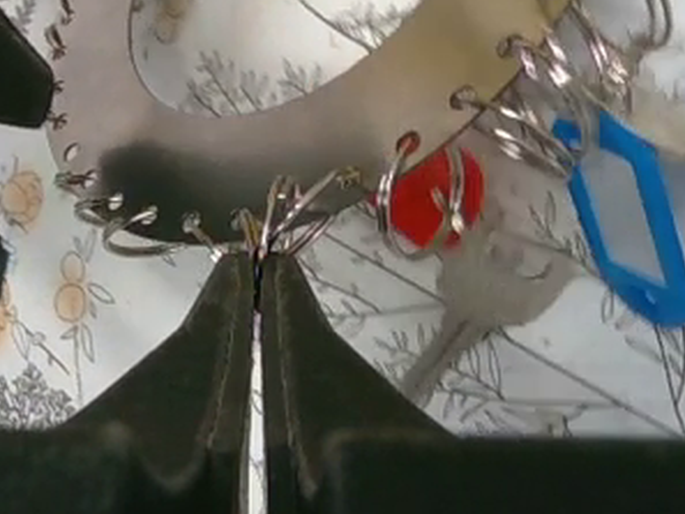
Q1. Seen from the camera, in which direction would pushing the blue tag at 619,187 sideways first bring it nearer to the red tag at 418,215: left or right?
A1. Left.

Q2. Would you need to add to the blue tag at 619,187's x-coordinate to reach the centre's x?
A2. No.

